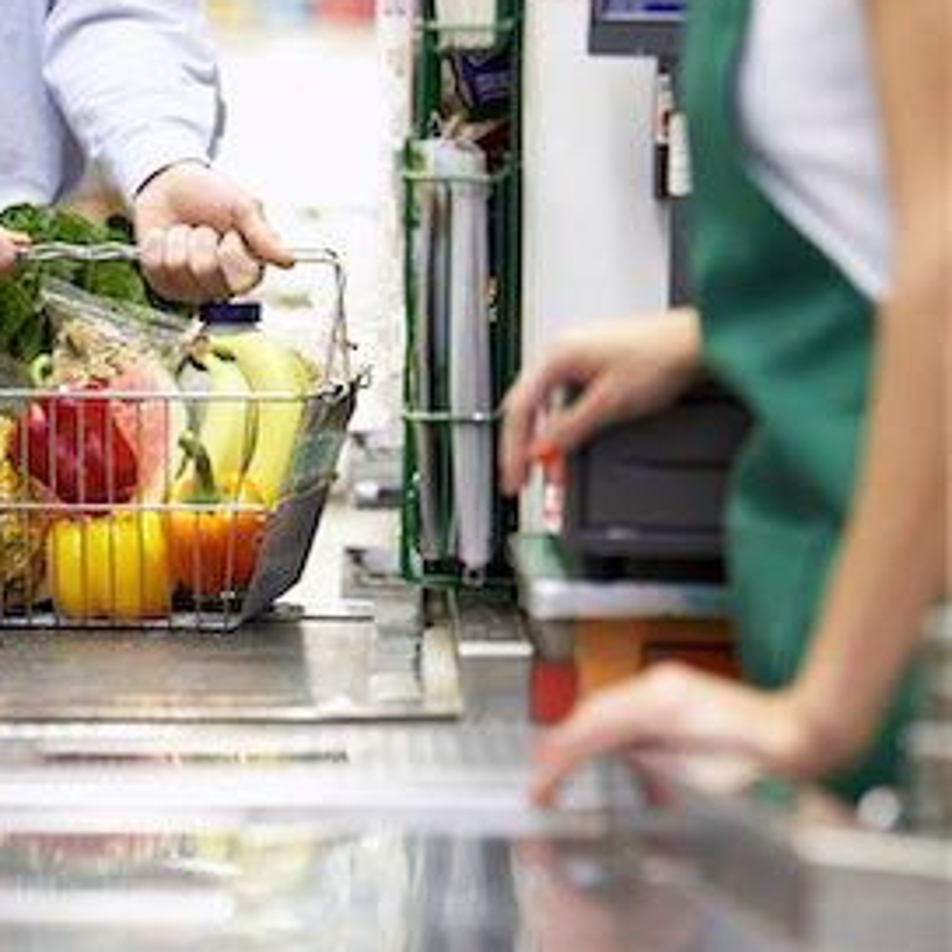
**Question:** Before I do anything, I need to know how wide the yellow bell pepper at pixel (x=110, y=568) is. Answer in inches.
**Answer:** Best guess: 3.4 in.

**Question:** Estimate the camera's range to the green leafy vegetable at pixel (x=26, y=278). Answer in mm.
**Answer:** 3188 mm, roughly.

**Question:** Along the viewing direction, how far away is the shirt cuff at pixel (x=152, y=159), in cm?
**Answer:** I'd estimate 330.9 cm.

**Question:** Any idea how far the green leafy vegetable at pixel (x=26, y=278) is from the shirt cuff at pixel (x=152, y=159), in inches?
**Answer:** Roughly 7.1 in.

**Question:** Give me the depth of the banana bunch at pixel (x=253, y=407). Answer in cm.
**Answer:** Close to 310.6 cm.

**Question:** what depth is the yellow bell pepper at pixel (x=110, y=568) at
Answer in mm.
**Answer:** 3037 mm.

